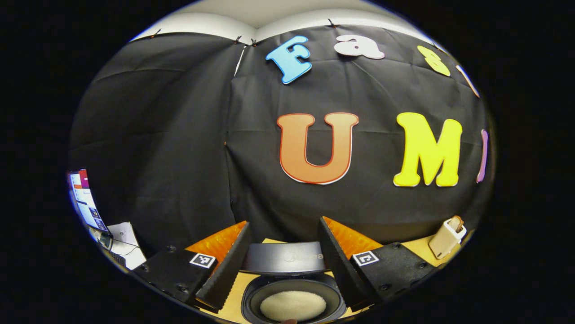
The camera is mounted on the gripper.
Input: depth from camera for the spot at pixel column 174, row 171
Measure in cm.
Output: Approximately 47.6 centimeters
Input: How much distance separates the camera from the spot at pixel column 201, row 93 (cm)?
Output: Approximately 51.4 centimeters
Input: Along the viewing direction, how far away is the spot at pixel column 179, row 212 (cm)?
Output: Approximately 48.3 centimeters
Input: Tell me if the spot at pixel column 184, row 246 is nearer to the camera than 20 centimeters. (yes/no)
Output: No
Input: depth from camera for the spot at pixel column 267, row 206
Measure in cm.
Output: Approximately 60.5 centimeters
